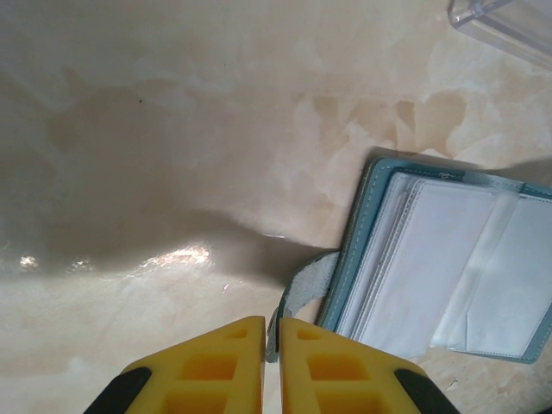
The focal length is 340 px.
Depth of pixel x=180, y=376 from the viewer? Roughly 66 mm from the viewpoint.
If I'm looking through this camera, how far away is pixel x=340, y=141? Approximately 120 mm.
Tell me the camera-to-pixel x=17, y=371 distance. It's 102 mm away.
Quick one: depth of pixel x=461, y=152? The camera is 152 mm from pixel x=461, y=152.
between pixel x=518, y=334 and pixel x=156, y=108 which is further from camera Farther: pixel x=518, y=334
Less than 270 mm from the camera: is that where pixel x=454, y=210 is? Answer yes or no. Yes
